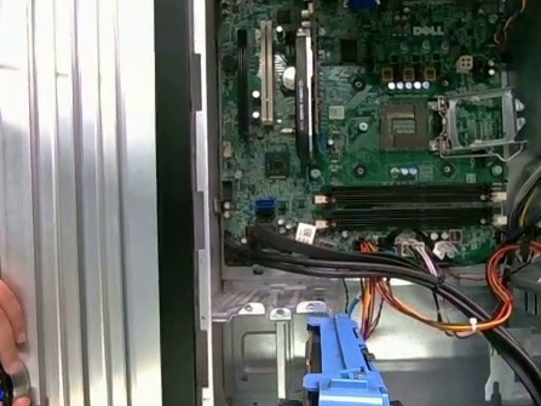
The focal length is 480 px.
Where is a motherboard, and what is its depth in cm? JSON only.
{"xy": [369, 116], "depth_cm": 41.3}
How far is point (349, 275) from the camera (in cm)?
34.3
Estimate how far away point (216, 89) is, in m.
0.41
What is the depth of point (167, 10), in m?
0.26
